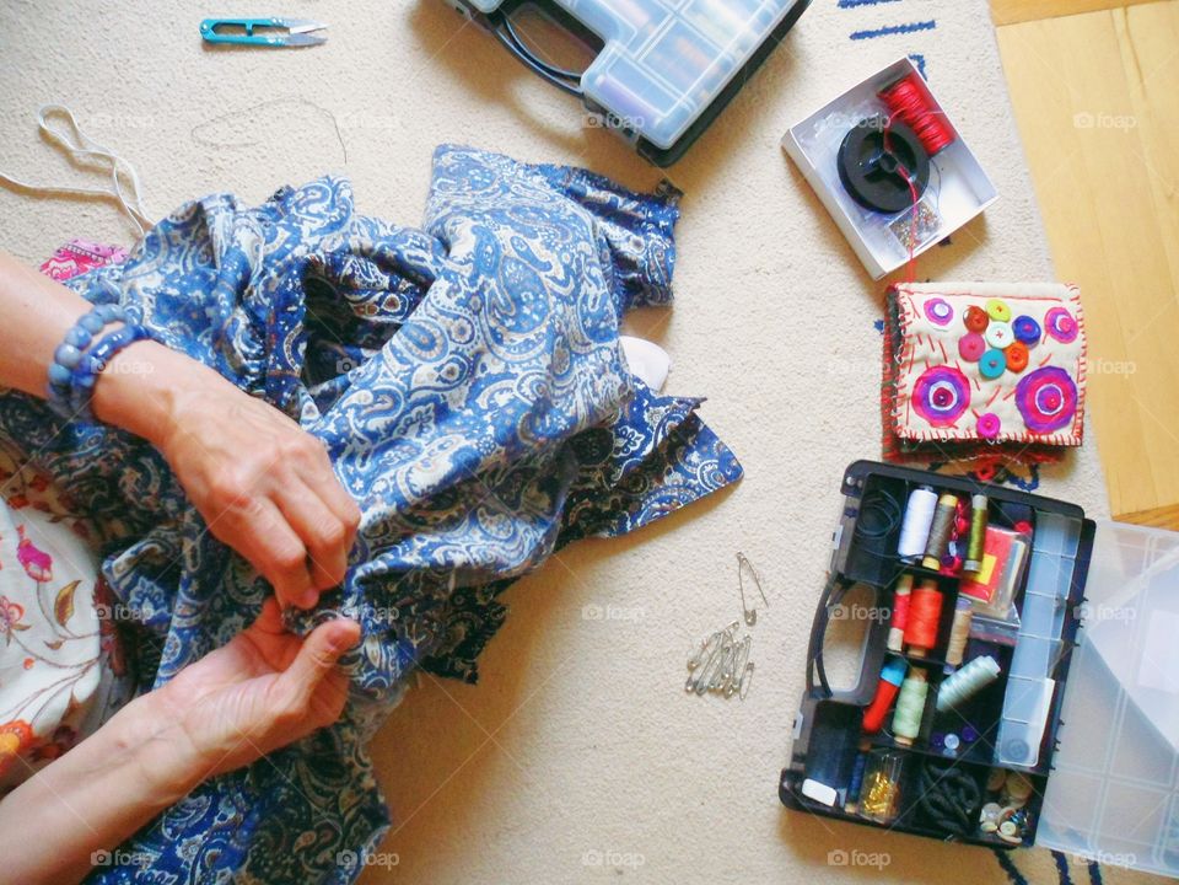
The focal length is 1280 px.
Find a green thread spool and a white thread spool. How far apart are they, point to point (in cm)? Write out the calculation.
Green thread spool: pixel (976, 534), depth ≈ 102.3 cm
White thread spool: pixel (916, 523), depth ≈ 102.5 cm
Difference across the image ≈ 4.8 cm
Depth difference = 102.5 - 102.3 = 0.2 cm
Distance = sqrt(difference across the image^2 + depth difference^2) = sqrt(4.8^2 + 0.2^2) = 4.8 cm
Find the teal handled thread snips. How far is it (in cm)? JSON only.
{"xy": [265, 28], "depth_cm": 109.2}
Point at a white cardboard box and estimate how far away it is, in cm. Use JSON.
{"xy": [868, 225], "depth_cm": 109.3}
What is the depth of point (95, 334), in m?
0.781
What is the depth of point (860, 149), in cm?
108.6
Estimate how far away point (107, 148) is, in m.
1.072
